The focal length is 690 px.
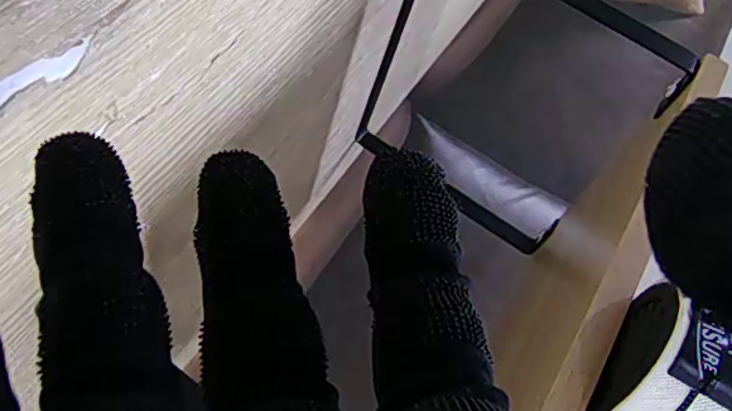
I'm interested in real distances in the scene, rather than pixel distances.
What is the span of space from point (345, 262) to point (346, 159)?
0.081m

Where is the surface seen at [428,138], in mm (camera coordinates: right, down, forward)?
(51, -59, 601)

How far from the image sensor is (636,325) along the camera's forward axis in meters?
0.263

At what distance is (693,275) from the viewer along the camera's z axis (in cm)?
8.2

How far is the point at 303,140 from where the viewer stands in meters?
0.407

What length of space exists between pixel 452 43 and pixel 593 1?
11.55 inches

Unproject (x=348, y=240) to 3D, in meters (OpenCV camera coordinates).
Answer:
(-0.016, 0.026, 0.557)

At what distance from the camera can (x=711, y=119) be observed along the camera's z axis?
0.272 feet

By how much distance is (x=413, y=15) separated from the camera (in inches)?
17.76

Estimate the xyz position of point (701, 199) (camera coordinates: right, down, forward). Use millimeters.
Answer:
(35, -1, 80)

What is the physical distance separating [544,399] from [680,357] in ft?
0.157

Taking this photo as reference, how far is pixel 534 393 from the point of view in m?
0.273

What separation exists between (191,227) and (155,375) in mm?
233

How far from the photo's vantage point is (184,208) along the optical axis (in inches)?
11.60

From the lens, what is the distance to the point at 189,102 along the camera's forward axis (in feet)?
0.763

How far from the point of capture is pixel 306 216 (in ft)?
1.760

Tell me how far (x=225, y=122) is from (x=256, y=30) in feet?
0.148

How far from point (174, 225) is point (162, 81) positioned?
3.96 inches
